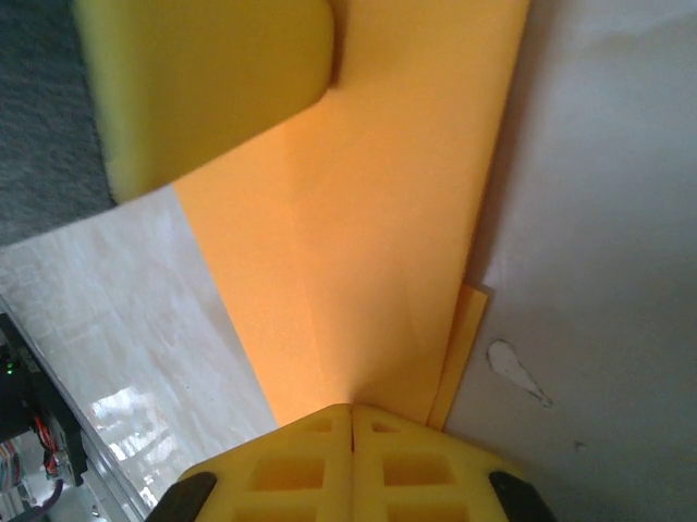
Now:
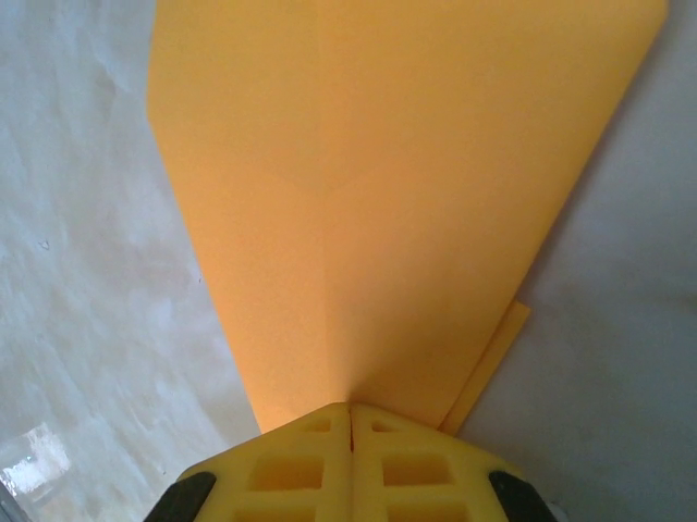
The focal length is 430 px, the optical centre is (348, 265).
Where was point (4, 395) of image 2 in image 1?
[79, 340]
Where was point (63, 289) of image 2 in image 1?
[100, 227]
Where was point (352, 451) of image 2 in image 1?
on the gripper
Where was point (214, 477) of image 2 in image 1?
on the gripper
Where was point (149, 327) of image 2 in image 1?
[159, 244]
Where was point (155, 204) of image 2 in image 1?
hidden
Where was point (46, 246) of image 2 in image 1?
hidden
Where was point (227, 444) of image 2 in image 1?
[226, 345]
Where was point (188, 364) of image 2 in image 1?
[190, 272]
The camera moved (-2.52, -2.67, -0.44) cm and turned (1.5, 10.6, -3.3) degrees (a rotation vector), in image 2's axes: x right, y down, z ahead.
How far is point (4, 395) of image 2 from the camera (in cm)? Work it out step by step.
Same point in image 1: (79, 340)
Lens distortion: small
Without the rotation = (79, 340) rotated by (-1.5, -10.6, 3.3) degrees = (-55, 343)
Parallax in x = -55 - 4 = -59 px
Pixels from centre = -55 - 348 = -403 px
Depth = (focal length * move right - pixels from centre * move ahead) / parallax = (430 * (-2.52) - (-403) * (-0.44)) / (-59) = (-1083.6 - 177.32) / (-59) = -1260.92 / (-59) = 21.4 cm
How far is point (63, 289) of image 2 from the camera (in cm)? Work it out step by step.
Same point in image 1: (100, 227)
Lens distortion: small
Without the rotation = (100, 227) rotated by (-1.5, -10.6, 3.3) degrees = (-16, 215)
Parallax in x = -16 - 63 = -79 px
Pixels from centre = -16 - 348 = -364 px
Depth = (focal length * move right - pixels from centre * move ahead) / parallax = (430 * (-2.52) - (-364) * (-0.44)) / (-79) = (-1083.6 - 160.16) / (-79) = -1243.76 / (-79) = 15.7 cm
